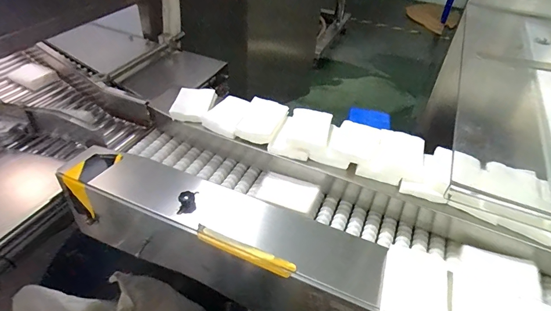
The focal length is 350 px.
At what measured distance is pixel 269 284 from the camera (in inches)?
35.11

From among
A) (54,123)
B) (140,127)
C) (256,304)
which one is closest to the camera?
(54,123)

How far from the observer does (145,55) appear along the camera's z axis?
38.35 inches

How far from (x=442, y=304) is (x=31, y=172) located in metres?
0.718

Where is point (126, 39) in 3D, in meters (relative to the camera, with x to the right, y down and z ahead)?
(-0.481, -0.372, 1.128)

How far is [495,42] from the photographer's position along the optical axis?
0.559 meters

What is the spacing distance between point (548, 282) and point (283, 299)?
1.837 ft

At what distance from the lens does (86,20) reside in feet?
2.936

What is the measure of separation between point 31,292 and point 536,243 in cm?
95.5

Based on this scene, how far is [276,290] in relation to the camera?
0.889 m

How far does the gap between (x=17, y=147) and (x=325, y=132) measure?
59.6cm

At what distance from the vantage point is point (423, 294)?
42.5 centimetres

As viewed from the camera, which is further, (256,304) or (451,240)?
(256,304)

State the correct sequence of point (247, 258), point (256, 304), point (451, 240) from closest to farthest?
point (247, 258) < point (451, 240) < point (256, 304)

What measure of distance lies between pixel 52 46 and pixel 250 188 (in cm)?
58.2

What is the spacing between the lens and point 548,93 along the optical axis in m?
0.366

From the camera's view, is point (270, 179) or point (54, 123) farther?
point (54, 123)

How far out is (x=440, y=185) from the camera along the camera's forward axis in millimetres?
552

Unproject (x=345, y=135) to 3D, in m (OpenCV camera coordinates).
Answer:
(0.128, -0.036, 0.639)

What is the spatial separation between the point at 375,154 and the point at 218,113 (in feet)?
1.026

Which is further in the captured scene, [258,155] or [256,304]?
[256,304]

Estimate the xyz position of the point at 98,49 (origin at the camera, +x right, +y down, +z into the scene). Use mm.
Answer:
(-523, -312, 1033)

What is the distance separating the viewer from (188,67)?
998 millimetres
